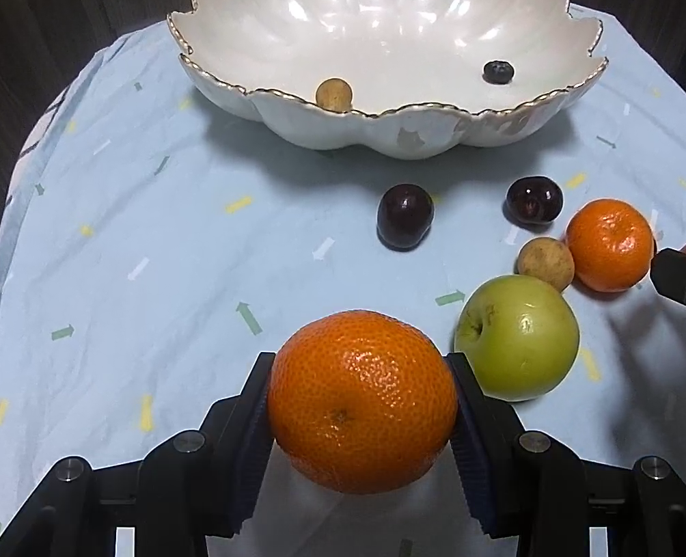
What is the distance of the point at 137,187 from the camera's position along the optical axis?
22.3cm

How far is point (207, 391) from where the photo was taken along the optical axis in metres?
0.16

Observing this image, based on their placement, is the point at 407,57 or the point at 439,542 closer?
the point at 439,542

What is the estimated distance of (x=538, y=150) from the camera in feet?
0.76

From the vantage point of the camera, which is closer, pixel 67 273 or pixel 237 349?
pixel 237 349

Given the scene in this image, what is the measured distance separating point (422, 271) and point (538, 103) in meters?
0.10

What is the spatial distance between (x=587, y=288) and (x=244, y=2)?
30.9cm

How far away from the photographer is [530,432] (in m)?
0.08

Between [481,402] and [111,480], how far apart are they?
0.273 feet

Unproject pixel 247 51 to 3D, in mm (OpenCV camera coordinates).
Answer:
(-71, -163, 268)

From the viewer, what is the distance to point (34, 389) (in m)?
0.16

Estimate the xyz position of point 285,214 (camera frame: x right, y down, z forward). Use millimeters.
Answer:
(-29, -32, 211)

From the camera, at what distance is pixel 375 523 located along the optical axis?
5.41 inches

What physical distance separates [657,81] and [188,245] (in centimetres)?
40.2

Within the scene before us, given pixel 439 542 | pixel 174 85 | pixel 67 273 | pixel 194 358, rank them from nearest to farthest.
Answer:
pixel 439 542, pixel 194 358, pixel 67 273, pixel 174 85

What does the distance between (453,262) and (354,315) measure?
10.8cm

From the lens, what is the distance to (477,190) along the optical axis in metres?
0.22

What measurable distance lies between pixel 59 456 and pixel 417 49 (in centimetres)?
34.6

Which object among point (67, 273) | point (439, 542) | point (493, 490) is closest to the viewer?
point (493, 490)

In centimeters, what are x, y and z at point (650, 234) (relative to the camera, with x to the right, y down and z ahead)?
(14.7, -1.9, 16.1)

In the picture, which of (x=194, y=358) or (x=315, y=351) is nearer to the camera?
(x=315, y=351)

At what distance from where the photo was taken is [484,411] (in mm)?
87

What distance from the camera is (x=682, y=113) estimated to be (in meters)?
0.25
